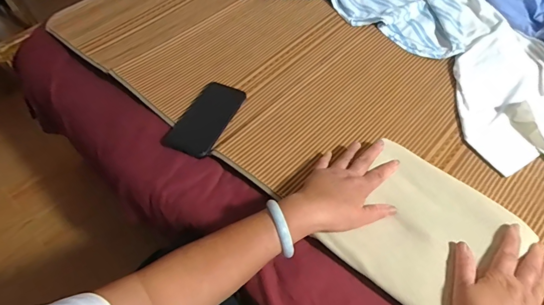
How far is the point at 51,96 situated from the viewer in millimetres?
827

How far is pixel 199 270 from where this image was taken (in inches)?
16.64

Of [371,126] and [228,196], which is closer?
[228,196]

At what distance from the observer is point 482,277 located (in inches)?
17.27

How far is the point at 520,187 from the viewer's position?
0.56 m

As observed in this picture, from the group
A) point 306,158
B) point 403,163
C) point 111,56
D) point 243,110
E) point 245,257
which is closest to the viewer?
point 245,257

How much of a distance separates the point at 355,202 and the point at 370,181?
51mm

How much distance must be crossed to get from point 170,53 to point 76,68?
0.20 metres

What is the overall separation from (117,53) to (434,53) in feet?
2.13

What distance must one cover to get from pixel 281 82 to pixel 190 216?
0.32 m

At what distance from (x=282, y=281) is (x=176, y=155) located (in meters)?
0.27

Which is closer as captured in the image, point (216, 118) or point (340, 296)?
point (340, 296)

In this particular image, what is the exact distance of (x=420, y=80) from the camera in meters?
0.70

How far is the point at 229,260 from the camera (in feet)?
1.42

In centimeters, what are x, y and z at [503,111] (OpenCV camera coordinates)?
(40.2, -7.1, 64.1)

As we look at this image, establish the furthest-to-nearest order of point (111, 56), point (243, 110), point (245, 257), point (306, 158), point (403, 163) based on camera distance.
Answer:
point (111, 56)
point (243, 110)
point (306, 158)
point (403, 163)
point (245, 257)

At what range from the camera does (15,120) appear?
1419mm

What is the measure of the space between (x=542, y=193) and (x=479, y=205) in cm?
13.1

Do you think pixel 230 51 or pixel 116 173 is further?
pixel 230 51

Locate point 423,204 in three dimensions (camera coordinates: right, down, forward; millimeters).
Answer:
(210, 72, 511)

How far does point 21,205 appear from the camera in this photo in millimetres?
1192

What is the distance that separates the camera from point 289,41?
0.79 meters

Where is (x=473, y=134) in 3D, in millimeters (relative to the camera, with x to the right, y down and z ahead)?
(335, -30, 615)
